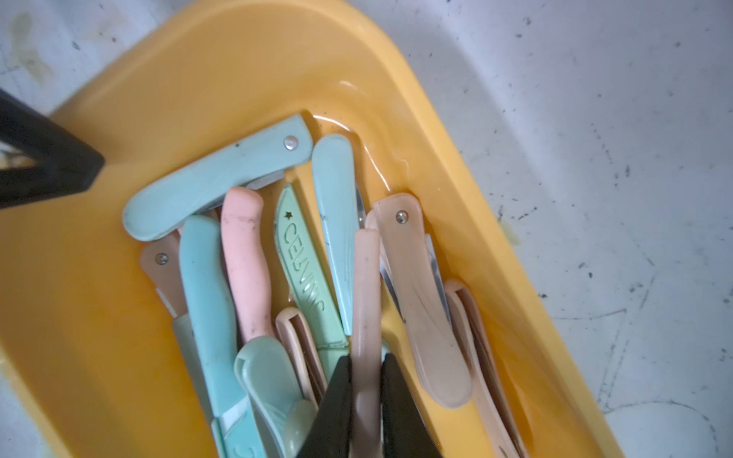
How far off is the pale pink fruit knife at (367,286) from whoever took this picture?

Somewhere near 0.089 m.

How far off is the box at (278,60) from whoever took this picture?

Somewhere near 0.096 m.

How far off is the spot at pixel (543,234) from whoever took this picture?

Somewhere near 0.137 m.

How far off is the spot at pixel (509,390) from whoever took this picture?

Somewhere near 0.139 m.

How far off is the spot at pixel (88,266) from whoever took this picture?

Somewhere near 0.111 m.

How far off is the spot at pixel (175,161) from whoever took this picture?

Somewhere near 0.120 m.

